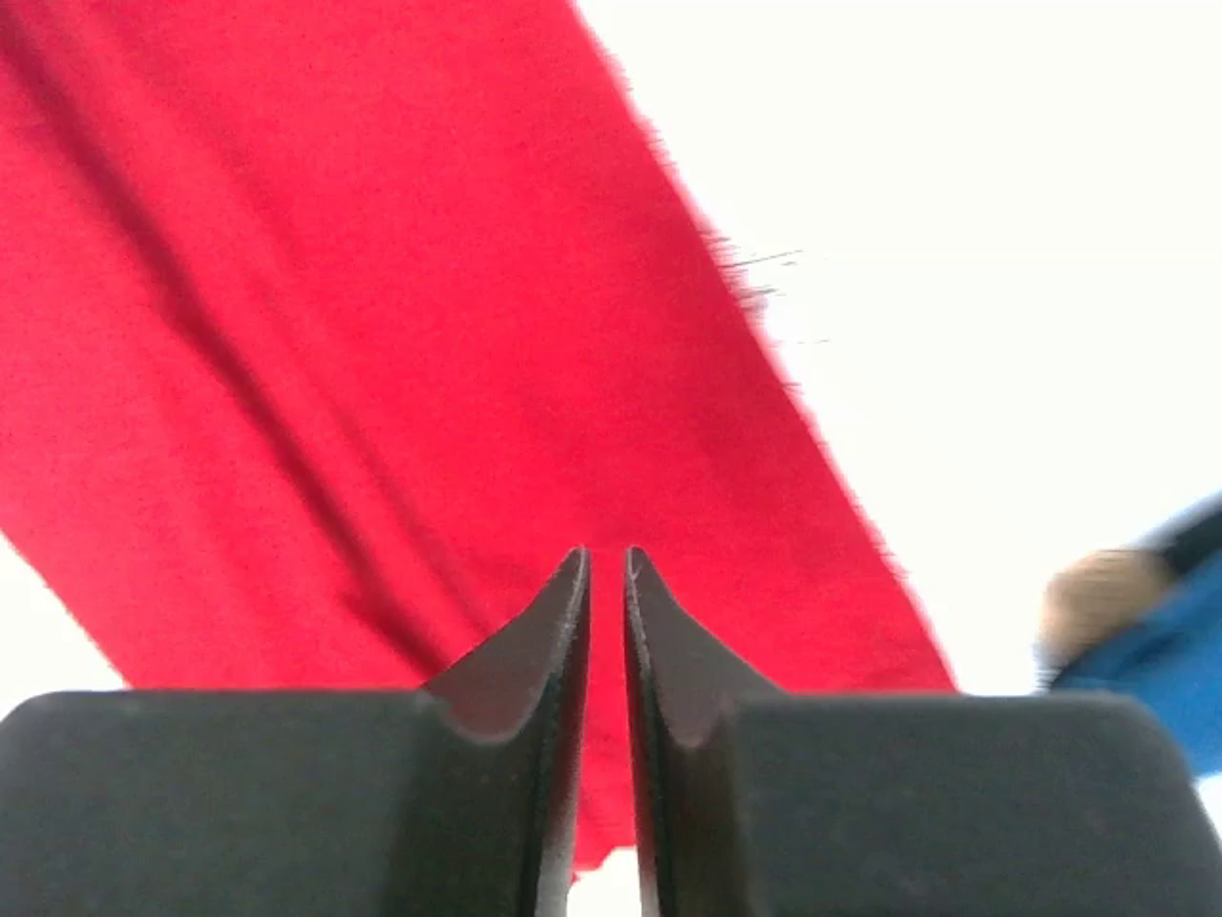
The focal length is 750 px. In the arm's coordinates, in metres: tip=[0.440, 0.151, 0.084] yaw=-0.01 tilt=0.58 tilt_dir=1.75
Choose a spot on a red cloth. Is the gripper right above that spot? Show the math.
Red cloth: at (375, 329)
Where the gripper would land: (637, 464)
Error right in the picture ≈ -0.073 m
Error up in the picture ≈ 0.037 m
Picture right, in the arm's axes = (cos(yaw), sin(yaw)) = (cos(-0.01), sin(-0.01)) = (1.000, -0.010)
Picture up, in the arm's axes = (-sin(yaw), cos(yaw)) = (0.010, 1.000)
Move = error right × picture right + error up × picture up = -0.073 × (1.000, -0.010) + 0.037 × (0.010, 1.000) = (-0.073, 0.038) m
New position = tip + move = (0.440, 0.151) + (-0.073, 0.038) = (0.367, 0.189) m
Length of the move = √((-0.073)² + 0.038²) = 0.082 m
Lined up (within 0.02 m)? 0.082 ≥ 0.02, so no
